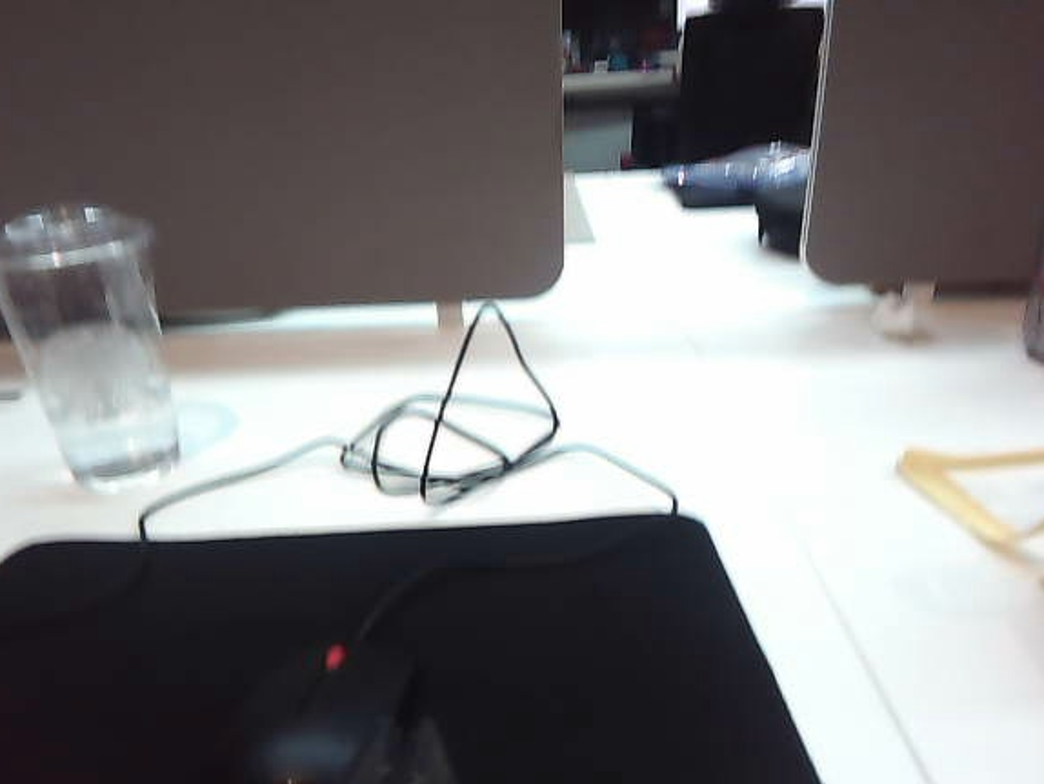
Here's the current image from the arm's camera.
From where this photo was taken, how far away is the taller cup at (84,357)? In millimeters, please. 453 millimeters
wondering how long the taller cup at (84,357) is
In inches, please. 6.5 inches
